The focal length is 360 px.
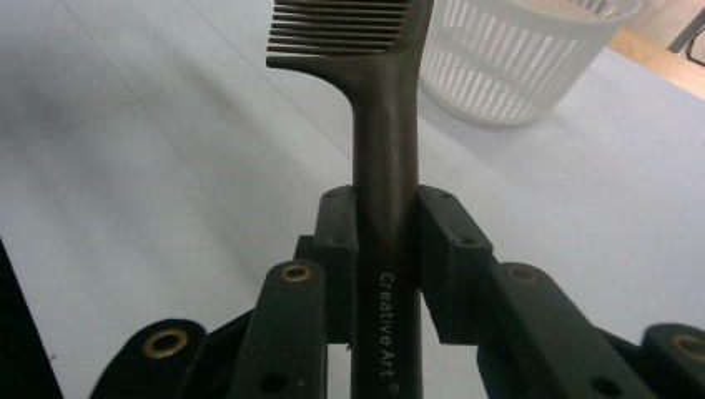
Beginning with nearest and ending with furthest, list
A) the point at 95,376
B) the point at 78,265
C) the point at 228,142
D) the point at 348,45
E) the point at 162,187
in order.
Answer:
1. the point at 348,45
2. the point at 95,376
3. the point at 78,265
4. the point at 162,187
5. the point at 228,142

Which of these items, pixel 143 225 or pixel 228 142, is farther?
pixel 228 142

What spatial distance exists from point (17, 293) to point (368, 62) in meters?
0.229

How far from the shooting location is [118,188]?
0.759 feet

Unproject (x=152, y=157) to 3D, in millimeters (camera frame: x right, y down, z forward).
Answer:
(-137, -29, 247)

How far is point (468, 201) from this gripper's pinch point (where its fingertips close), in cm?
15.1

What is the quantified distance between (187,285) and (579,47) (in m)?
0.273

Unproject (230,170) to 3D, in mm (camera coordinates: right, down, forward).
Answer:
(-83, -19, 246)

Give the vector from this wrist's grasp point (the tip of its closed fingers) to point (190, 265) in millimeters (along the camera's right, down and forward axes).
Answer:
(-102, 32, 95)

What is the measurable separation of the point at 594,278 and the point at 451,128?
0.141m

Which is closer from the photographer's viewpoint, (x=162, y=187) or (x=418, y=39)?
(x=418, y=39)

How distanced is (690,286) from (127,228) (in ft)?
1.143

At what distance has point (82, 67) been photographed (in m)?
0.288

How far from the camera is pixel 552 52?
22.4 centimetres

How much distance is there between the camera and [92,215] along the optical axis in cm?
22.0

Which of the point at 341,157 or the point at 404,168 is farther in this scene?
the point at 341,157

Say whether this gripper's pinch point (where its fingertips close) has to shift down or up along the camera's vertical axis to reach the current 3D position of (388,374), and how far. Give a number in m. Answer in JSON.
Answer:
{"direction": "down", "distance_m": 0.033}

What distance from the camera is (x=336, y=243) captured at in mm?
73

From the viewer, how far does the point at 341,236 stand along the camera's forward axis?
75mm

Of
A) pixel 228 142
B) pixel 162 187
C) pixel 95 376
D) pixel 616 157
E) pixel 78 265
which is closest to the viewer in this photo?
pixel 95 376

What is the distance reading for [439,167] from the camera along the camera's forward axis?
262 millimetres

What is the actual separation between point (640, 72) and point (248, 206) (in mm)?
383

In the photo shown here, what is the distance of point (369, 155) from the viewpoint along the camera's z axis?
0.089 metres

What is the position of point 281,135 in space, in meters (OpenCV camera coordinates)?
(-0.052, -0.047, 0.267)

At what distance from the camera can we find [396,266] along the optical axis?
8.7cm

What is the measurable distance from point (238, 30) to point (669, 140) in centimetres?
38.3

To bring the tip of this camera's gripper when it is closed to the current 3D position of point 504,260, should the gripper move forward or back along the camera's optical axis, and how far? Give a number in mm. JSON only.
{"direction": "forward", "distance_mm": 112}
